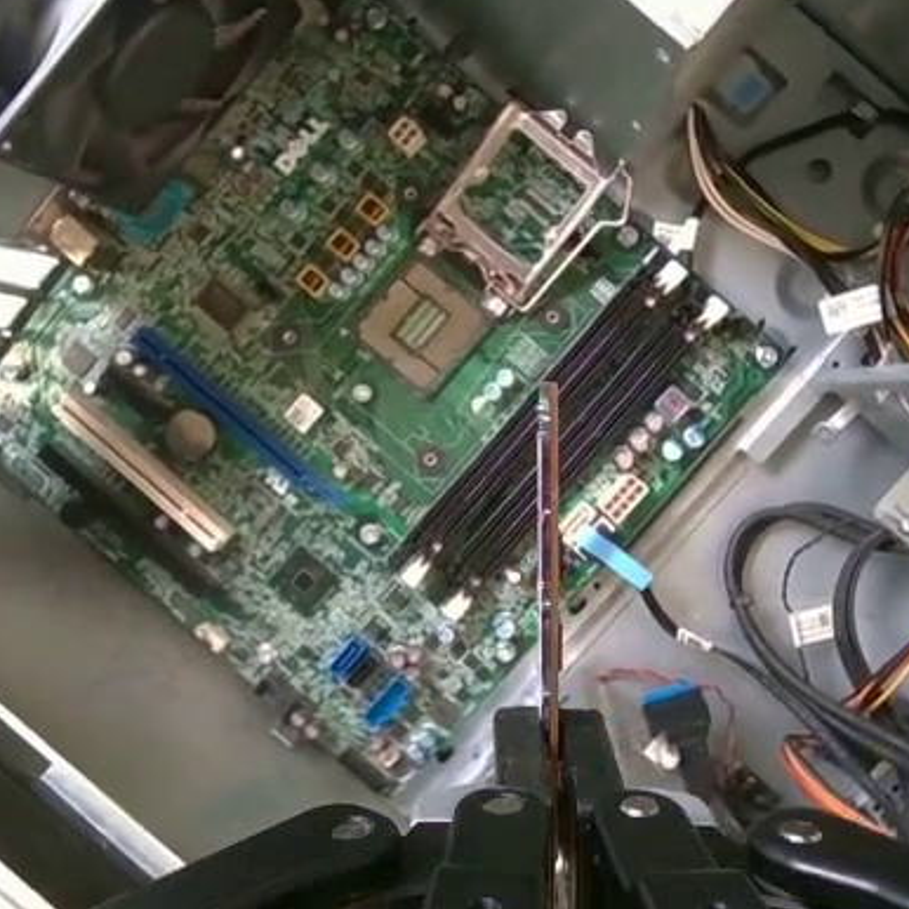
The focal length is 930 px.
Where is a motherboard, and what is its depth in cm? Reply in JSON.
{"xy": [271, 399], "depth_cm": 37.7}
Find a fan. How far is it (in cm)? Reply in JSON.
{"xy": [102, 38], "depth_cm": 24.2}
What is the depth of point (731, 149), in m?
0.371
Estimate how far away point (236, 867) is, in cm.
10.0
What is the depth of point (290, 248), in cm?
37.3
